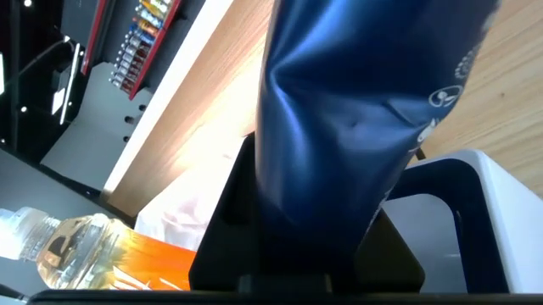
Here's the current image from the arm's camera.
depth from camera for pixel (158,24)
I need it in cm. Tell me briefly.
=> Close to 182.4 cm.
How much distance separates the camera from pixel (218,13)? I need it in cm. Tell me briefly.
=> Roughly 24.7 cm.
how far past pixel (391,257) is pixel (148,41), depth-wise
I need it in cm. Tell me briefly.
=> Looks like 184.7 cm.
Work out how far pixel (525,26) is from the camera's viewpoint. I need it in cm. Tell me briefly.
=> Around 19.4 cm.
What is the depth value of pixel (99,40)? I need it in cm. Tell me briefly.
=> It's 196.9 cm away.
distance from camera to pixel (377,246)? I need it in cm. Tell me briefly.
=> Depth: 7.5 cm.
